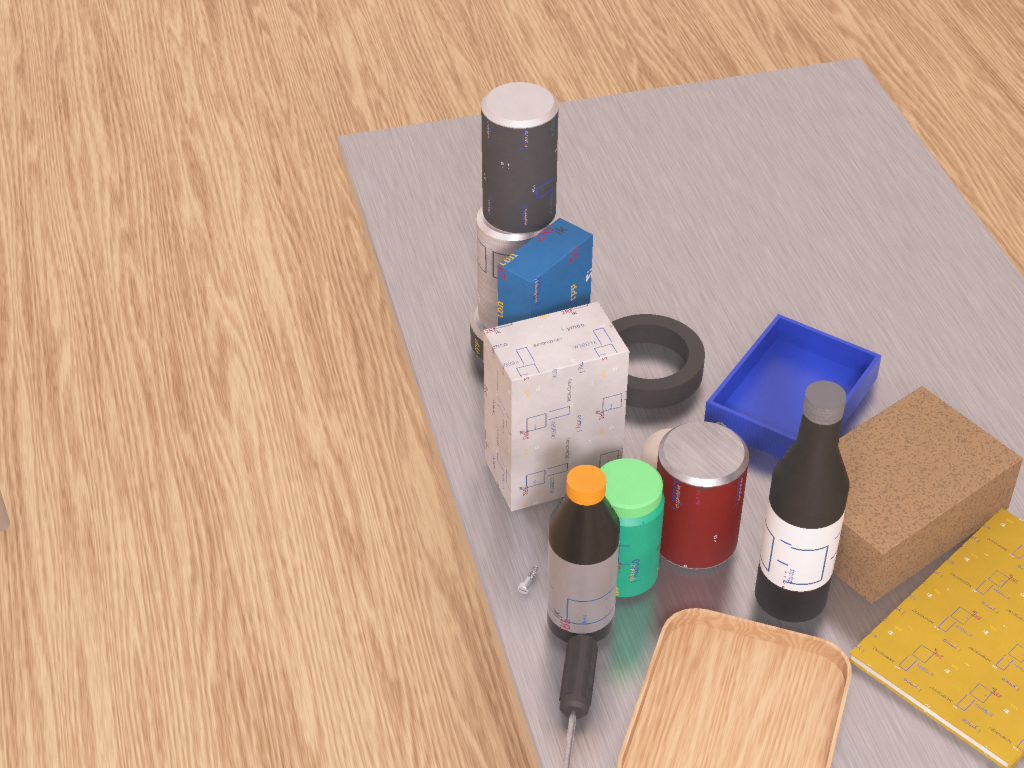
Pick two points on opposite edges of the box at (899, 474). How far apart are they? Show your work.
True span ≈ 12.7 cm
Endpoints: (863, 423), (950, 547)
Span in the image = √((950 − 863)² + (547 − 423)²) = 151 px
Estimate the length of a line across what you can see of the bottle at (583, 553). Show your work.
True span ≈ 5.4 cm
Endpoints: (548, 552), (617, 555)
Span in the image = √((617 − 548)² + (555 − 552)²) = 69 px
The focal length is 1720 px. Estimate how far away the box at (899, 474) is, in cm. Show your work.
Distance = focal length × true span ÷ span in the image = 1720 × 12.7 ÷ 151 = 144.7 cm
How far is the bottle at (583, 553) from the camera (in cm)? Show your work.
Distance = focal length × true span ÷ span in the image = 1720 × 5.4 ÷ 69 = 134.6 cm
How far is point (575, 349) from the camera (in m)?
1.422
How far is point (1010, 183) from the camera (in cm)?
297.6
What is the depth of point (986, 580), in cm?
143.5
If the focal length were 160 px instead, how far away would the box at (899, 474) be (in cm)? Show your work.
Distance = focal length × true span ÷ span in the image = 160 × 12.7 ÷ 151 = 13.5 cm
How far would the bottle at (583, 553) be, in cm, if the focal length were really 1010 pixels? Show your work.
Distance = focal length × true span ÷ span in the image = 1010 × 5.4 ÷ 69 = 79.0 cm
